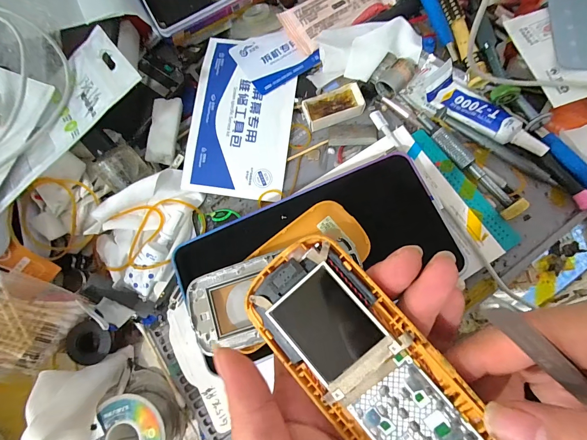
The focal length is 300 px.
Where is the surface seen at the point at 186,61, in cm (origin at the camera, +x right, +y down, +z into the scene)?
(-9.8, -14.5, 27.3)

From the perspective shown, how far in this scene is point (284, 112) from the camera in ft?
0.826

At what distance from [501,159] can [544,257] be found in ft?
0.254

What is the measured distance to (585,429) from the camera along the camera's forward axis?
99mm

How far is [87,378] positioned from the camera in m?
0.199

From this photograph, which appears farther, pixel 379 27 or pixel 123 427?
pixel 379 27

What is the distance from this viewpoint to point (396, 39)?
0.248m

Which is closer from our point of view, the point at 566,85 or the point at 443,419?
the point at 443,419

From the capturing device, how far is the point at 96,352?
0.690 ft

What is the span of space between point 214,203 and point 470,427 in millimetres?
212

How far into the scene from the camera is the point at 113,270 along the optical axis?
0.785 ft

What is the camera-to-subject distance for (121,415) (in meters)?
0.192

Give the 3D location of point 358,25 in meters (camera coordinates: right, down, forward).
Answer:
(0.056, -0.166, 0.253)

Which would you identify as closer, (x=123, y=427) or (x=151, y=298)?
(x=123, y=427)

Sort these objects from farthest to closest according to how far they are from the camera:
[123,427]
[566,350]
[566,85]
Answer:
1. [566,85]
2. [123,427]
3. [566,350]

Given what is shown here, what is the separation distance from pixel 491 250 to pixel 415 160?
0.275 feet

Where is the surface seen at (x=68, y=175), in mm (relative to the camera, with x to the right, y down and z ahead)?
(-178, -35, 235)

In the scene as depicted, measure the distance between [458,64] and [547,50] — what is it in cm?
5.7

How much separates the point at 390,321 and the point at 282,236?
0.347 ft

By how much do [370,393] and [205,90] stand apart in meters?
0.246

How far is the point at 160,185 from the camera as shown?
0.234 metres

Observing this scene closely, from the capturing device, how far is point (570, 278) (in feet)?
0.701

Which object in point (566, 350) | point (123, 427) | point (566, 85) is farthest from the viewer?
point (566, 85)
